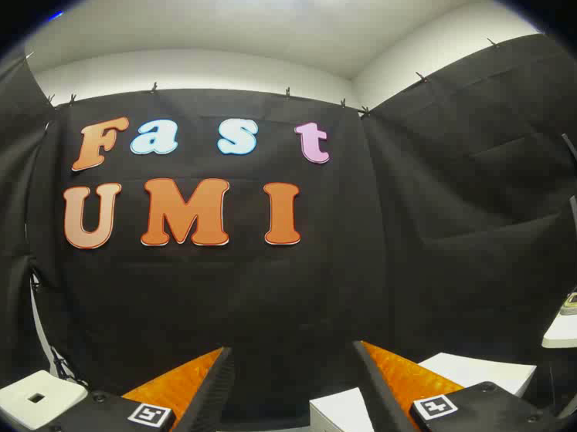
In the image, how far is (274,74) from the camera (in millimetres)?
2279

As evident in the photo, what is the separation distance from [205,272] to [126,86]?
1.856 meters

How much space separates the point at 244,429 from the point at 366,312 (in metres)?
1.095

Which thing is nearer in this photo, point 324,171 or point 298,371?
point 298,371

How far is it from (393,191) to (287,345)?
3.651ft

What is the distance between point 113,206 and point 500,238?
1.711 meters

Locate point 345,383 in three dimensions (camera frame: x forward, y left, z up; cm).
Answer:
(110.6, -32.9, -107.3)

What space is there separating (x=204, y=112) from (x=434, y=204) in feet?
4.440

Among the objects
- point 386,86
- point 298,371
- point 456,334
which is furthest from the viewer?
point 386,86

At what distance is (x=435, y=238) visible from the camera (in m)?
1.086

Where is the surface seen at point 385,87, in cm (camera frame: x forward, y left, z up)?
(209.3, -93.7, 151.2)

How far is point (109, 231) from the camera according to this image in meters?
0.970

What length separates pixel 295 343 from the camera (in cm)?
109.8

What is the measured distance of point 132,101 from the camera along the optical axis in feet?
3.853

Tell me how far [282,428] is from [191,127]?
6.735 ft

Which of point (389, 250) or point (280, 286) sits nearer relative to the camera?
point (280, 286)

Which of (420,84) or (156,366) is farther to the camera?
(420,84)

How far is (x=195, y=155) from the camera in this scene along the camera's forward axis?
46.72 inches

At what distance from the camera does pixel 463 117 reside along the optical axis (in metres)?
0.938

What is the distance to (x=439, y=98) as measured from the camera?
3.504 ft

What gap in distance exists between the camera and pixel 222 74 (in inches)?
82.07

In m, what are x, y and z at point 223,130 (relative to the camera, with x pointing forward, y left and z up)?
(1.277, 0.347, 0.540)

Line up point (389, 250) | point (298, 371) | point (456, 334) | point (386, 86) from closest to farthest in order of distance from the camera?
1. point (456, 334)
2. point (298, 371)
3. point (389, 250)
4. point (386, 86)
